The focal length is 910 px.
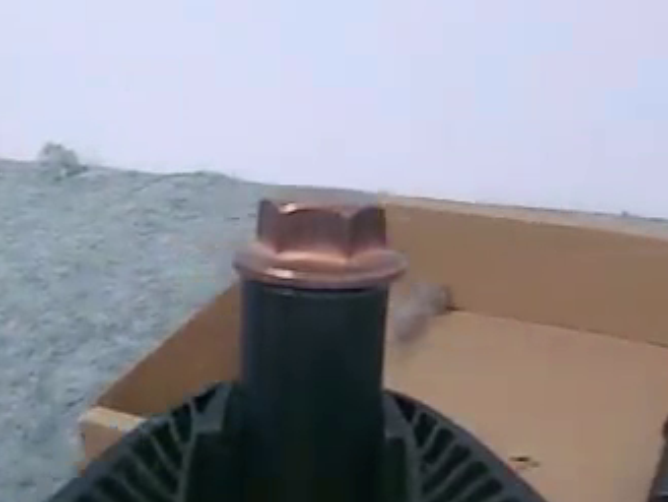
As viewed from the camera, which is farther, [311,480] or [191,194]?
[191,194]

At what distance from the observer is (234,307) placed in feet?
0.95

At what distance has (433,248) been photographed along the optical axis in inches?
13.32

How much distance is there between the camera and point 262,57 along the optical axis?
1.589 ft

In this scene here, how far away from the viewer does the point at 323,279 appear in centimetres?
10.3

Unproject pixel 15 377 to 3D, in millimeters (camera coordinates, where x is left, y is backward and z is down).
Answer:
(114, -334, 45)

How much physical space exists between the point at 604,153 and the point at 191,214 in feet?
0.69

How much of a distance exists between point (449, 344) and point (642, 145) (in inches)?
6.42

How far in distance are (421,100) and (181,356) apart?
0.23 m

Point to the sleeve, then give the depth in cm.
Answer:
(309, 379), 10.7 cm

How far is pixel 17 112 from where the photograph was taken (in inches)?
22.55

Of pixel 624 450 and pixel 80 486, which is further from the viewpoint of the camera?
pixel 624 450

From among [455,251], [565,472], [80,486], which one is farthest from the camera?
[455,251]

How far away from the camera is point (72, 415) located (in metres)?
0.31

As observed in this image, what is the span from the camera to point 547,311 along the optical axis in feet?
1.08

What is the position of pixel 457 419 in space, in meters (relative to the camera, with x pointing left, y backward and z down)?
(-0.039, -0.286, 0.052)

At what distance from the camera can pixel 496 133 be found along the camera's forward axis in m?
0.45

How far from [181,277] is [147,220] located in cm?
8.0
